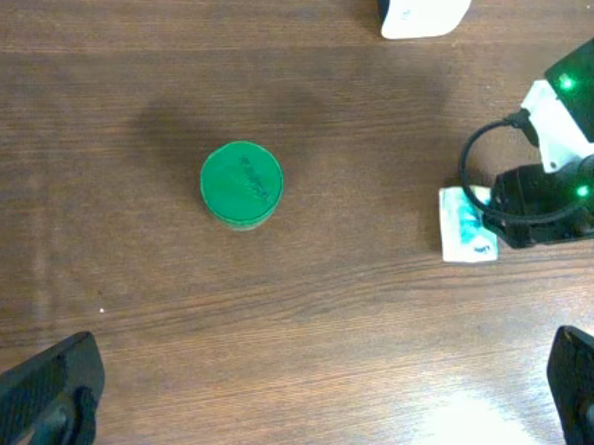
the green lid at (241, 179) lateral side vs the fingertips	left
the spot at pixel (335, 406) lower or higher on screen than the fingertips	lower
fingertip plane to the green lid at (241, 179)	26 cm
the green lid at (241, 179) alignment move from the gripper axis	left by 7 cm, then down by 8 cm
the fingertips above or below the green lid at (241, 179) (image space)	below
